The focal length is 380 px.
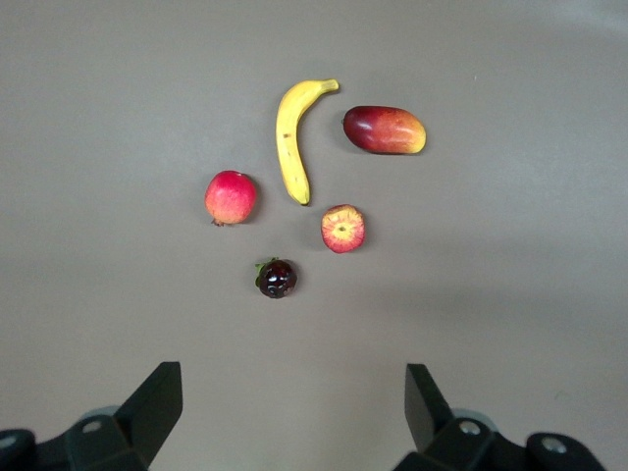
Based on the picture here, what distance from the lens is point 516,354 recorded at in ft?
2.02

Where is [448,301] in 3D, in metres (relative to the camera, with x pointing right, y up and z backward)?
(0.213, -0.100, -0.614)

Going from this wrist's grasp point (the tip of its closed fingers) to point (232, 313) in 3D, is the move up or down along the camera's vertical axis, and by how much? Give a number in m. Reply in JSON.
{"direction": "down", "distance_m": 0.062}

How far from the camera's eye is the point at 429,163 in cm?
58.9

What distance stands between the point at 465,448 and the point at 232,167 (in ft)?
1.86

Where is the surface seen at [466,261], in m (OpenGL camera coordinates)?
(0.238, -0.035, -0.604)

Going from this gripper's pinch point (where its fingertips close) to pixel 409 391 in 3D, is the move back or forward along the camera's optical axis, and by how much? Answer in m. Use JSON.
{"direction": "back", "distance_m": 0.022}

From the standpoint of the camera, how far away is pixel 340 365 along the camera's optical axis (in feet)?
2.10

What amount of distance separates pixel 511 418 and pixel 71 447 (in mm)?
706

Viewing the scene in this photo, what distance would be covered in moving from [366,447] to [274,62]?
2.158 ft

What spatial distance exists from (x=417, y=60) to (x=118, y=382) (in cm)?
73.5

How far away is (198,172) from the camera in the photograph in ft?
2.01

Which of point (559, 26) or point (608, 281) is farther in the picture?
point (608, 281)

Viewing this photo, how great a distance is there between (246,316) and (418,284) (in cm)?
28.9

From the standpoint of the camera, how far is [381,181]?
597mm

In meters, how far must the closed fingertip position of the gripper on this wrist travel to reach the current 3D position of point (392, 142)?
0.45

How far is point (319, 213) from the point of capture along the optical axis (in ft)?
2.00

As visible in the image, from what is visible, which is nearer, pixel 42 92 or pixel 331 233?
pixel 331 233

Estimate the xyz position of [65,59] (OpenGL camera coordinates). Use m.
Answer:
(-0.402, 0.288, -0.602)

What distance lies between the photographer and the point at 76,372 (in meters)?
0.67

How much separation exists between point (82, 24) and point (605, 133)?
0.82 meters

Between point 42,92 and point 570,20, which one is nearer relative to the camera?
point 570,20

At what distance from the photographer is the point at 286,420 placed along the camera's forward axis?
661 millimetres

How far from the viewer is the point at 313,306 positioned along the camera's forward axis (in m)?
0.63

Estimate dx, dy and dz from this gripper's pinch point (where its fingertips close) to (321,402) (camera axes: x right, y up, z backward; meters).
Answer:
(0.018, -0.218, -0.487)
